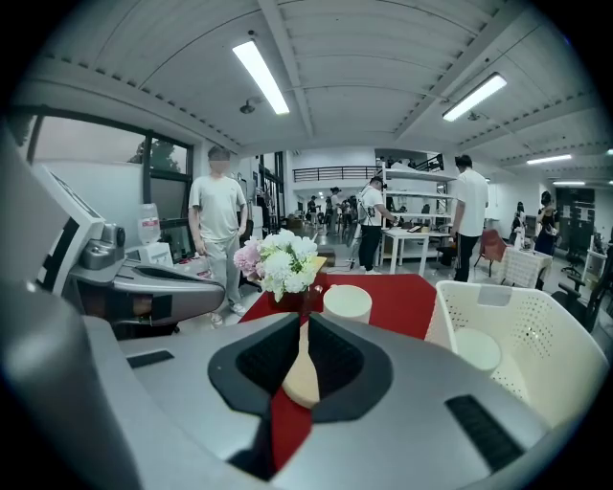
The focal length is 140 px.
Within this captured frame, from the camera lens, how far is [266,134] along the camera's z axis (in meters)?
2.764

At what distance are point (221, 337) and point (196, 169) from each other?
3.302 m

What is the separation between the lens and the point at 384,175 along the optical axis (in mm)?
2306

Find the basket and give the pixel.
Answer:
(536, 335)

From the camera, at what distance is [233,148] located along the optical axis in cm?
290.9

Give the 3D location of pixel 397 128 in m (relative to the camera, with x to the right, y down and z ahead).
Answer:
(1.919, -2.458, 2.285)

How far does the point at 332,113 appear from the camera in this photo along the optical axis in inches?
82.01

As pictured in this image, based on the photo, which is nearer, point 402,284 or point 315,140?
point 402,284

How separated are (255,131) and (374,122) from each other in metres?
2.506

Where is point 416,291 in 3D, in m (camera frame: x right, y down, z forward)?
(0.368, 0.160, 0.411)

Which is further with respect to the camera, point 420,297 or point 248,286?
point 248,286

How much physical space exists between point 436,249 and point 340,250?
6.953 feet

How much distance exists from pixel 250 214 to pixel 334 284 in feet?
9.612

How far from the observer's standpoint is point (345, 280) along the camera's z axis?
0.535m

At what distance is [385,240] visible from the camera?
2.566 metres

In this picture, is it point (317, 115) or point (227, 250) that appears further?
point (317, 115)

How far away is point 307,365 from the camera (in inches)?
7.85

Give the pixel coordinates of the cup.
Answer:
(347, 302)

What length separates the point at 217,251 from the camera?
4.000 ft
